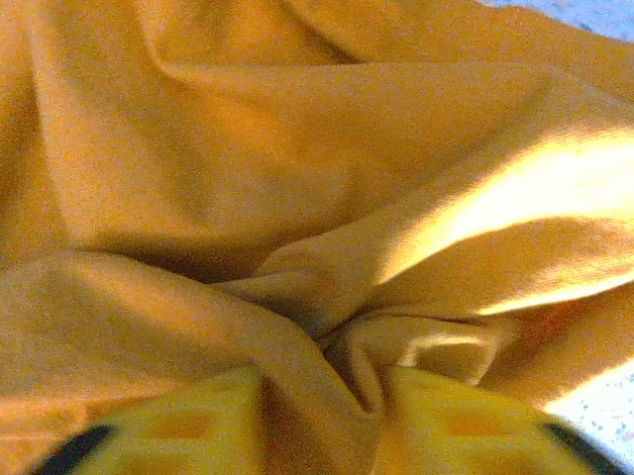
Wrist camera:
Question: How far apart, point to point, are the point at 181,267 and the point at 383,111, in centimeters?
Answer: 6.8 centimeters

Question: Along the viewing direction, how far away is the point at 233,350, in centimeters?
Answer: 9.4 centimeters

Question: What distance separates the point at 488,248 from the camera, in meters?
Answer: 0.100 meters

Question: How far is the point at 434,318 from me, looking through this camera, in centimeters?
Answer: 10.1 centimeters

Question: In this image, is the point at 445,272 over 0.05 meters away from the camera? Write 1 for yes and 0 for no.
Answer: 1

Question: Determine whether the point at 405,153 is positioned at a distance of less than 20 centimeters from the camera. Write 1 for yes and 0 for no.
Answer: 1

